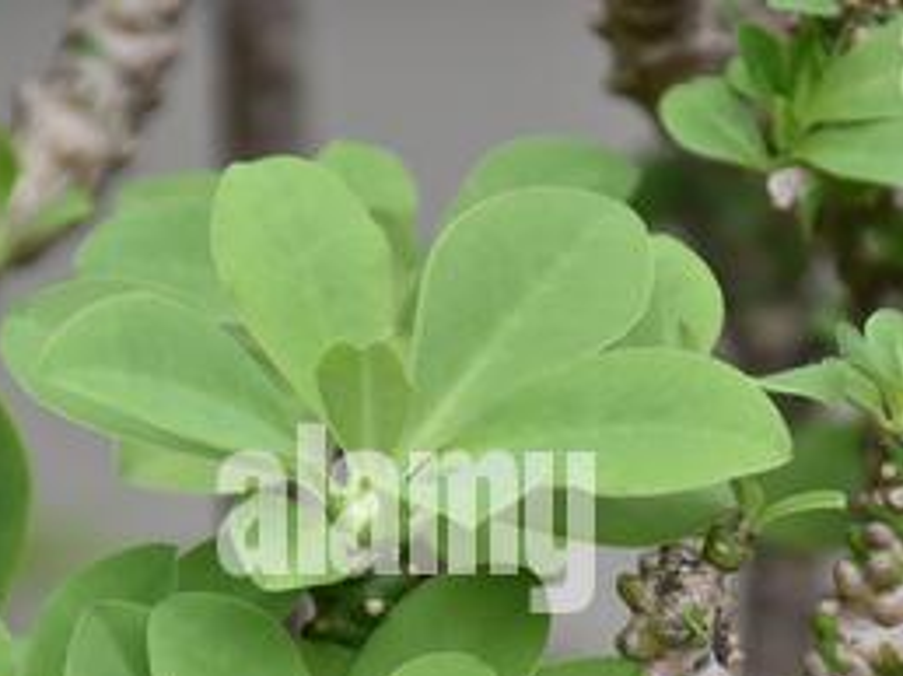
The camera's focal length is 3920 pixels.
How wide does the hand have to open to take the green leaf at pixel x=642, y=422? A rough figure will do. ~3 centimetres
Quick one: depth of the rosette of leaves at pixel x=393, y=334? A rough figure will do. ~95 centimetres
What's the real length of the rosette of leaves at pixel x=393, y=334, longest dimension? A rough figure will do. ~18 centimetres
